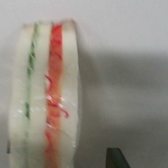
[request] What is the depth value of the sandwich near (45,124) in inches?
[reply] roughly 7.0 inches
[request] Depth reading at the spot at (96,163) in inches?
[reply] roughly 10.9 inches
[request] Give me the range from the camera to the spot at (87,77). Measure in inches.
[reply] roughly 9.8 inches
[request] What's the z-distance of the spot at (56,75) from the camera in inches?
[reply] roughly 7.4 inches
